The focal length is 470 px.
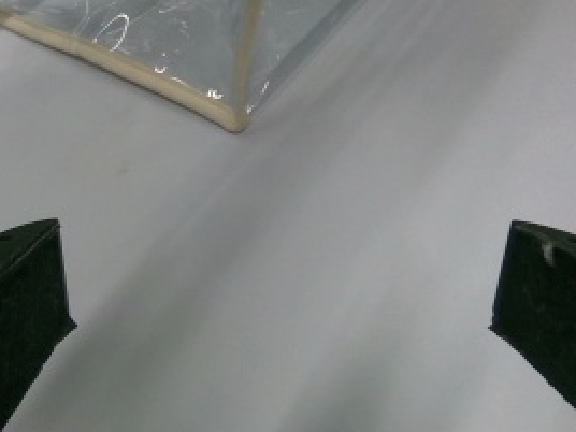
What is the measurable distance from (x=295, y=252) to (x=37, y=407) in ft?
0.371

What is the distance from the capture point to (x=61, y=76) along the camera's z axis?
0.826 ft

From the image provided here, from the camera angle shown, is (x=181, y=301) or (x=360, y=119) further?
(x=360, y=119)

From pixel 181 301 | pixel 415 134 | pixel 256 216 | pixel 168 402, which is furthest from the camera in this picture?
pixel 415 134

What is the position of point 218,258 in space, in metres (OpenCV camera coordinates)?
(-0.030, 0.018, 0.195)

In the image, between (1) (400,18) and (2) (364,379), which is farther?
(1) (400,18)

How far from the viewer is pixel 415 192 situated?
0.219 meters

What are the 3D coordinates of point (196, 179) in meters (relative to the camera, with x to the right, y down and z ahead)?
(-0.043, -0.017, 0.216)

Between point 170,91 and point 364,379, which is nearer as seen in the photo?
point 364,379

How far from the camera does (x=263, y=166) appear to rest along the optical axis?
223mm

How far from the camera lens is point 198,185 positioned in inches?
8.45

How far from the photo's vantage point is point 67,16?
0.282m

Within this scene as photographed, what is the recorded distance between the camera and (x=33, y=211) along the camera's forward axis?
0.202 meters

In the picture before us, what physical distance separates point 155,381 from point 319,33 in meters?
0.214

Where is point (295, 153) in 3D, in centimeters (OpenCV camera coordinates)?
(0.3, -3.0, 22.8)

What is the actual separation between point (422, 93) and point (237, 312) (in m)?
0.155

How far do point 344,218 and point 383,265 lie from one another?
0.027 meters

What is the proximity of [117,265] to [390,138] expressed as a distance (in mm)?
143

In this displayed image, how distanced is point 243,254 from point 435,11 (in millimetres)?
204

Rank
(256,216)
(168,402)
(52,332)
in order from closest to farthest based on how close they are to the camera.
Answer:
(52,332) → (168,402) → (256,216)

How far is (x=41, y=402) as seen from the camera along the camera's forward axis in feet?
0.521

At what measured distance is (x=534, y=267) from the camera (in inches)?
3.37

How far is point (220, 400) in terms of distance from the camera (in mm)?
164
